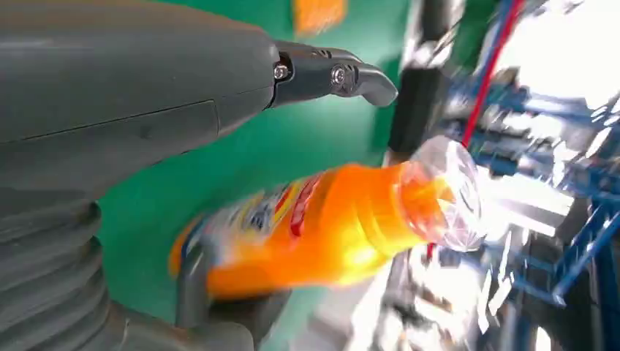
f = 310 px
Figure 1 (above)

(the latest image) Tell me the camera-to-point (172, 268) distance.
About 35.2 cm

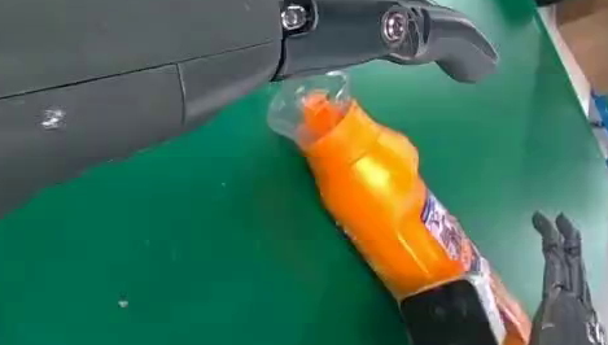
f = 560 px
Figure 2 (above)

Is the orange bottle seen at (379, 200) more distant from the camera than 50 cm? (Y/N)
N

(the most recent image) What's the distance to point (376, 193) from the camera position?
About 35.5 cm

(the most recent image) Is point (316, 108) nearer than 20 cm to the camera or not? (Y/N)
N

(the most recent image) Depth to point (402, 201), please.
About 35.8 cm

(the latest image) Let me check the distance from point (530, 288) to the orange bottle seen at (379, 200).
About 33.3 cm

